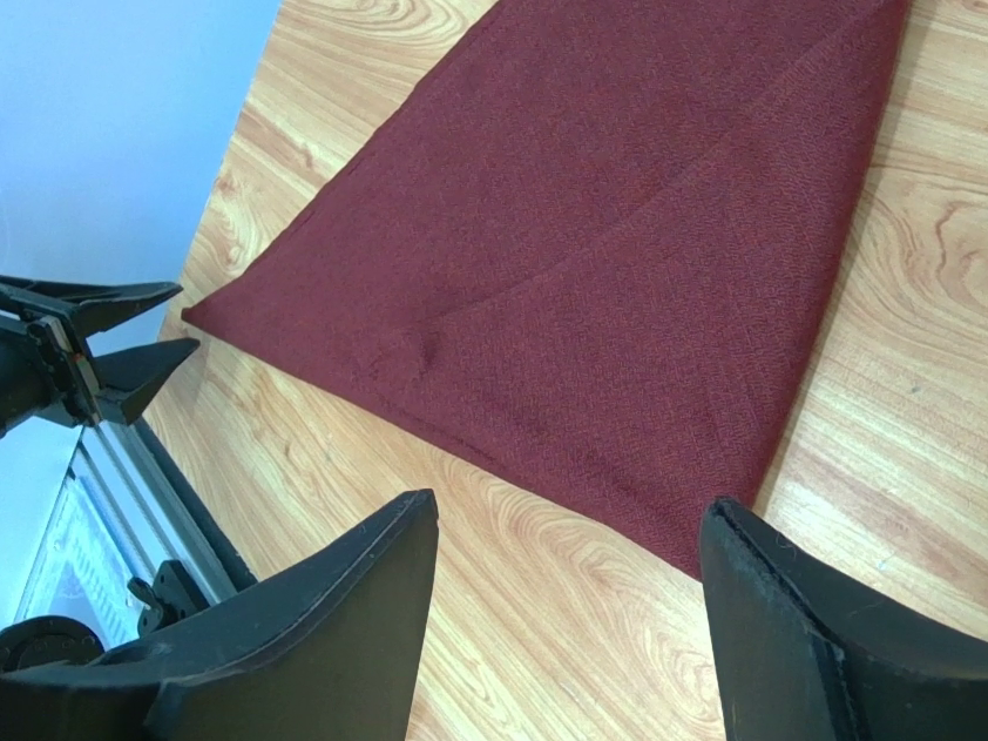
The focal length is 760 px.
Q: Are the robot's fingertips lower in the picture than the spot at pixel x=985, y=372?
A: Yes.
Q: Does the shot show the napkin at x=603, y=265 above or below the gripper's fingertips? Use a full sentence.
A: In the shot, the napkin at x=603, y=265 is above the gripper's fingertips.
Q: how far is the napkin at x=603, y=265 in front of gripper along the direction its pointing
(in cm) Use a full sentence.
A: Depth-wise, along the approach, the napkin at x=603, y=265 lies in front of the fingers by 20.2 centimetres.
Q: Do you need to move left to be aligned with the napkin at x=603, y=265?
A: no
